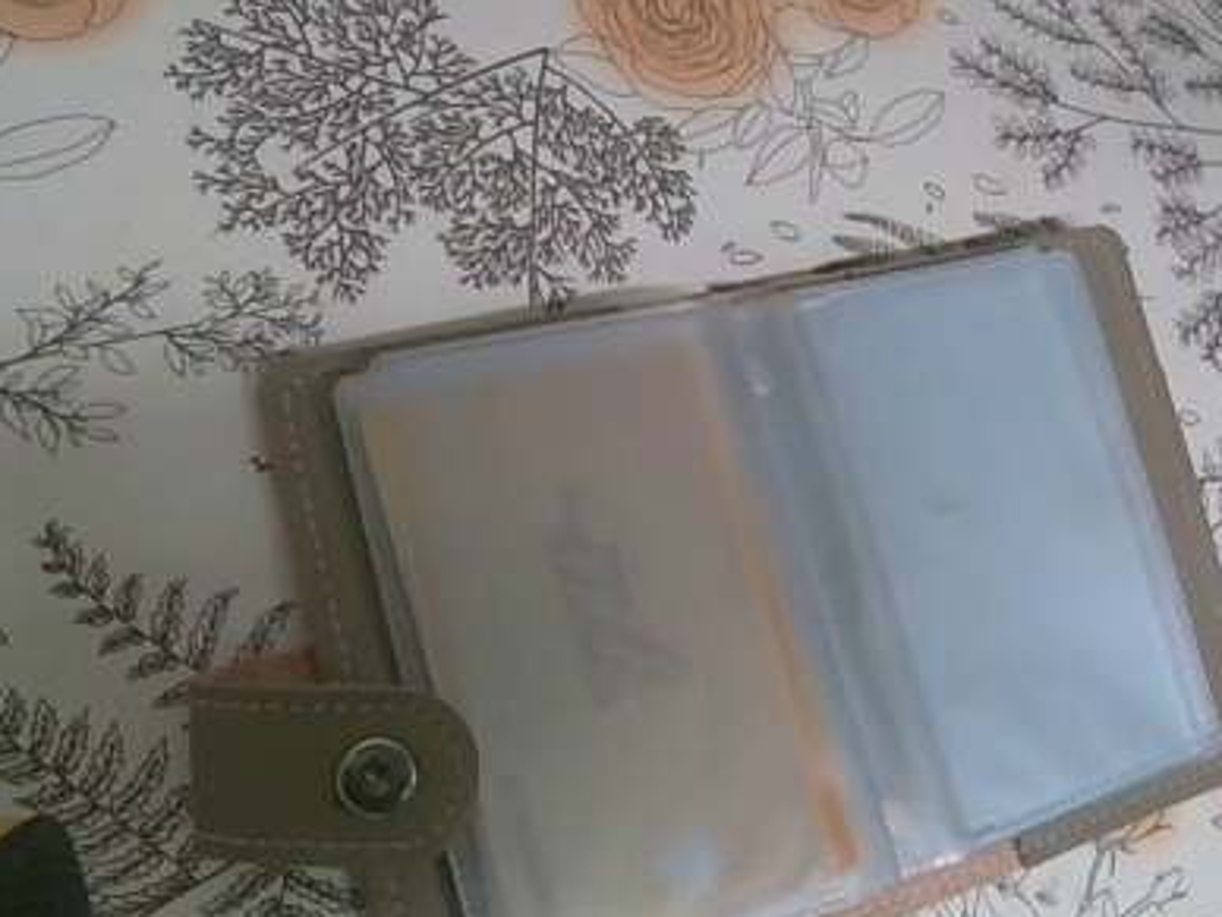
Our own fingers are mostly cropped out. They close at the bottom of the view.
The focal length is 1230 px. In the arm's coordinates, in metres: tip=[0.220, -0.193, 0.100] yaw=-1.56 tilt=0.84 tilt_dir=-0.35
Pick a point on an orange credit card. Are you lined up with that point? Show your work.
Orange credit card: at (612, 612)
Going straight down, the gripper lands at: (458, 857)
Offset right in the image: about 0.021 m
Offset up in the image: about 0.034 m
Image right, in the arm's axes = (cos(yaw), sin(yaw)) = (cos(-1.56), sin(-1.56)) = (0.011, -1.000)
Image up, in the arm's axes = (-sin(yaw), cos(yaw)) = (1.000, 0.011)
Move = offset right * image right + offset up * image up = 0.021 * (0.011, -1.000) + 0.034 * (1.000, 0.011) = (0.034, -0.021) m
Target = tip + move = (0.220, -0.193) + (0.034, -0.021) = (0.254, -0.214) m
Distance to move = sqrt(0.034^2 + (-0.021)^2) = 0.040 m
Lined up (within 0.02 m)? 0.040 >= 0.02, so no
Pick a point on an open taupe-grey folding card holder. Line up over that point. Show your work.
Open taupe-grey folding card holder: at (741, 641)
Going straight down, the gripper lands at: (458, 857)
Offset right in the image: about 0.042 m
Offset up in the image: about 0.031 m
Image right, in the arm's axes = (cos(yaw), sin(yaw)) = (cos(-1.56), sin(-1.56)) = (0.011, -1.000)
Image up, in the arm's axes = (-sin(yaw), cos(yaw)) = (1.000, 0.011)
Move = offset right * image right + offset up * image up = 0.042 * (0.011, -1.000) + 0.031 * (1.000, 0.011) = (0.031, -0.042) m
Target = tip + move = (0.220, -0.193) + (0.031, -0.042) = (0.251, -0.235) m
Distance to move = sqrt(0.031^2 + (-0.042)^2) = 0.052 m
Lined up already (within 0.02 m)? 0.052 >= 0.02, so no
